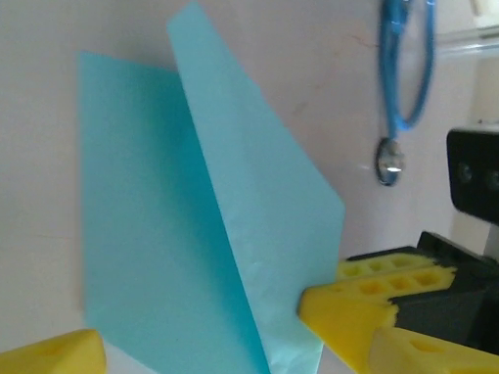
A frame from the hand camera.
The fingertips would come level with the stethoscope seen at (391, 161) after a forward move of 26 cm.
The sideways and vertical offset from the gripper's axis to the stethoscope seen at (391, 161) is 14 cm to the right and 4 cm down.
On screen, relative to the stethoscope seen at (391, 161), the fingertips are lower.
